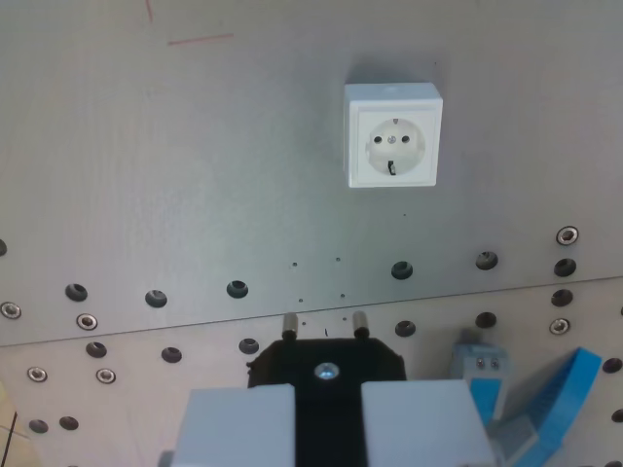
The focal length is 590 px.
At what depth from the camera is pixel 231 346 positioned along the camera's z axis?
1.743ft

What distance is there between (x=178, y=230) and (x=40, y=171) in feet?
0.367

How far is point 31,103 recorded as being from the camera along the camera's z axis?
0.435m

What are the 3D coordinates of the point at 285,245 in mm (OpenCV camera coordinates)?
(-21, 4, 483)

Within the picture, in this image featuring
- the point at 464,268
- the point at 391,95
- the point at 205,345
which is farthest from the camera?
the point at 205,345

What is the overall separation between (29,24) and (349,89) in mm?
225

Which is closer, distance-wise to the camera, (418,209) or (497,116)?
(497,116)

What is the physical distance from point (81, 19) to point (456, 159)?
28.4 centimetres

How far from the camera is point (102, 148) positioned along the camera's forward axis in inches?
17.69

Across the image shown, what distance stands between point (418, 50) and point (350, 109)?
74mm

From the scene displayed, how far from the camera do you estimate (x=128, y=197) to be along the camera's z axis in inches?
18.37

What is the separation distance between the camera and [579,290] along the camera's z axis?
50.2 cm

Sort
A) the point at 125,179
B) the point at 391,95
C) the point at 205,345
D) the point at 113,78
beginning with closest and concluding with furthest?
the point at 391,95, the point at 113,78, the point at 125,179, the point at 205,345

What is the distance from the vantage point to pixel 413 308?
1.675ft

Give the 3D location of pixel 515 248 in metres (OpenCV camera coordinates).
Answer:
(0.166, 0.007, 0.483)

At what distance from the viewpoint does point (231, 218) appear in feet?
1.552

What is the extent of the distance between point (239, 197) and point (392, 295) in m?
0.154

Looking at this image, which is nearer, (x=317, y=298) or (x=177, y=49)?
(x=177, y=49)

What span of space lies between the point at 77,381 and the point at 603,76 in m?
0.507

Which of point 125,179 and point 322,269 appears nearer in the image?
point 125,179

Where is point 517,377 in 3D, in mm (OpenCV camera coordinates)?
(189, 126, 546)

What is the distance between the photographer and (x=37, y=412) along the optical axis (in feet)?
1.873

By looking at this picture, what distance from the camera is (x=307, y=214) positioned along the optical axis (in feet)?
1.544
